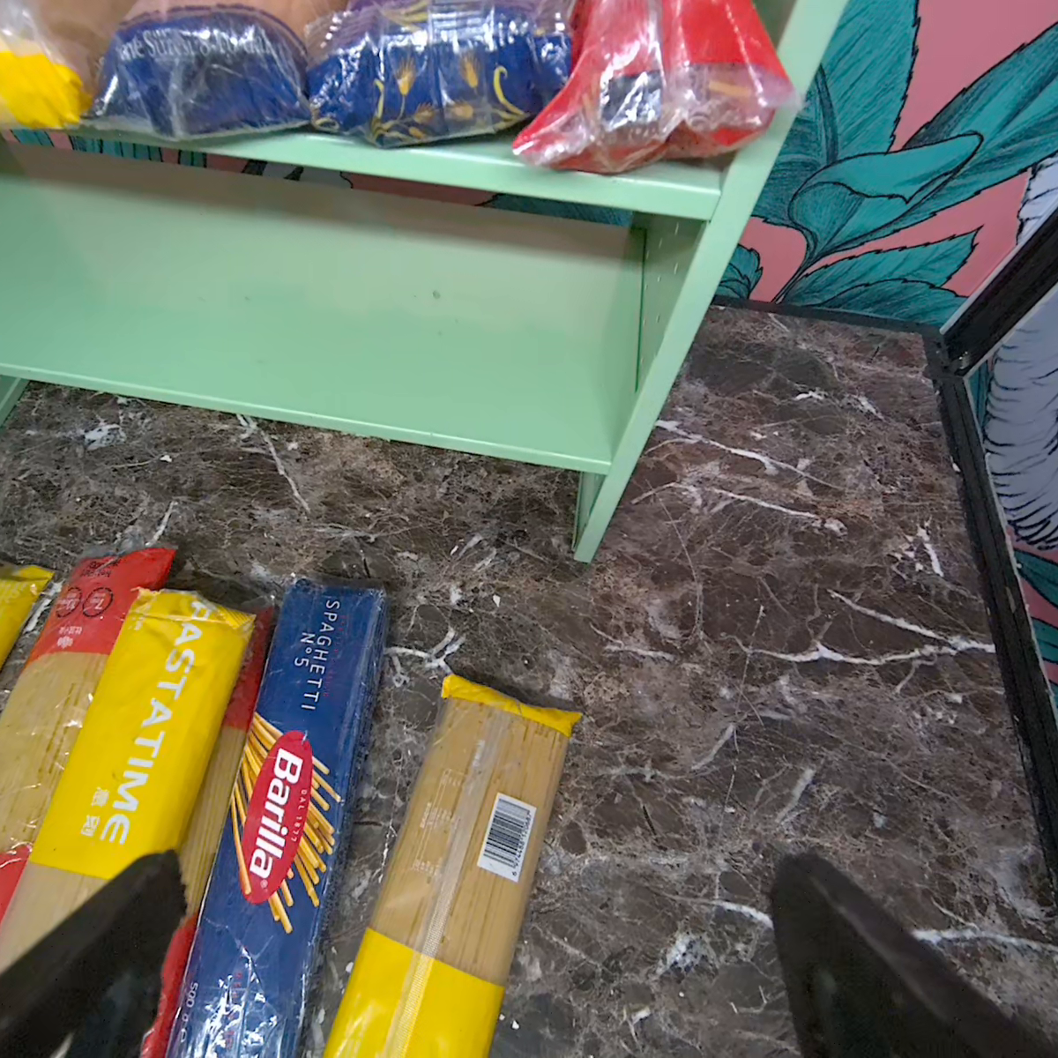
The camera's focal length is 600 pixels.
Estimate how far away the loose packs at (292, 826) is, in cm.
33.1
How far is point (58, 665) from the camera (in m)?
0.370
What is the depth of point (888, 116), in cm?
46.3
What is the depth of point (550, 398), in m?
0.356
